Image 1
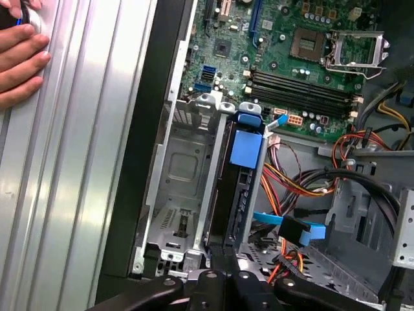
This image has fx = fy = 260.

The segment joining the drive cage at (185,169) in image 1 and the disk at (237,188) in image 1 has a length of 158 mm.
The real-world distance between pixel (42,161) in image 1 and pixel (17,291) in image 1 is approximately 180 mm.
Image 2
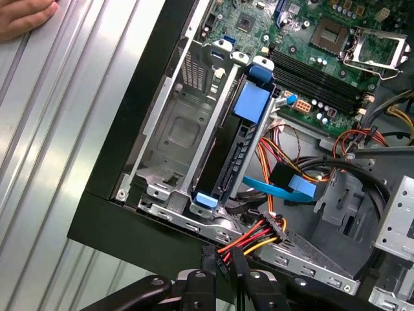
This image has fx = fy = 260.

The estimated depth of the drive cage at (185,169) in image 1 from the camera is 349 mm.
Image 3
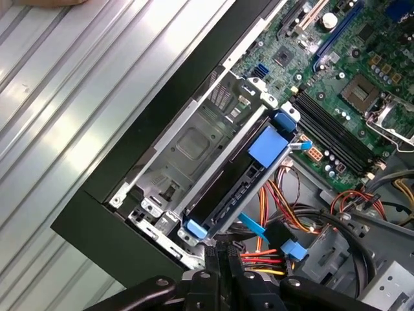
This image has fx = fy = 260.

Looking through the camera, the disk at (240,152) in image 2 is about 205 mm away.
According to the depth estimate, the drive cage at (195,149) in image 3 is 347 mm from the camera.
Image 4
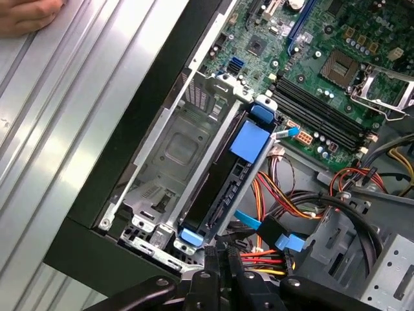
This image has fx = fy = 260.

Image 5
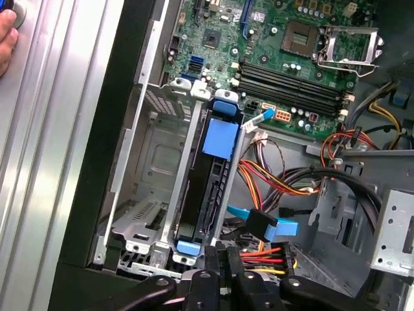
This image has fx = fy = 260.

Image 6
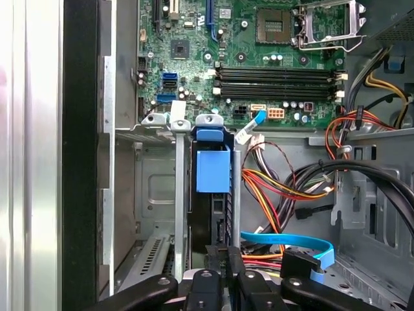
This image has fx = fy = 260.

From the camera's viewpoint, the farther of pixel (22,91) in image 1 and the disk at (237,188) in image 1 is pixel (22,91) in image 1.
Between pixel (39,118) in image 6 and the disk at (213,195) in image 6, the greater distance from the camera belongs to pixel (39,118) in image 6.
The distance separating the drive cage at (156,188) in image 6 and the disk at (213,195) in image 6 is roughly 162 mm.
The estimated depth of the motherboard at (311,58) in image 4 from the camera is 332 mm.
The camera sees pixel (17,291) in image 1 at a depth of 345 mm.
